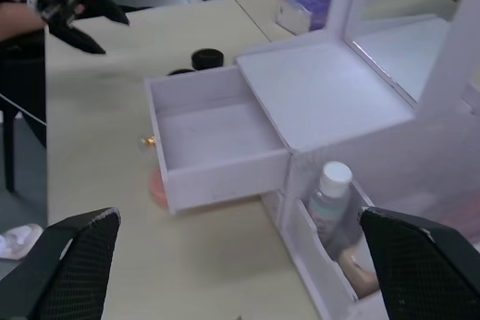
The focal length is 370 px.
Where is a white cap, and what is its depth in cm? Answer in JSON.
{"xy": [335, 179], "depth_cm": 28.0}
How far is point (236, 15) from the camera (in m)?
0.715
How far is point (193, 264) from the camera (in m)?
0.360
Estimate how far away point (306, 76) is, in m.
0.359
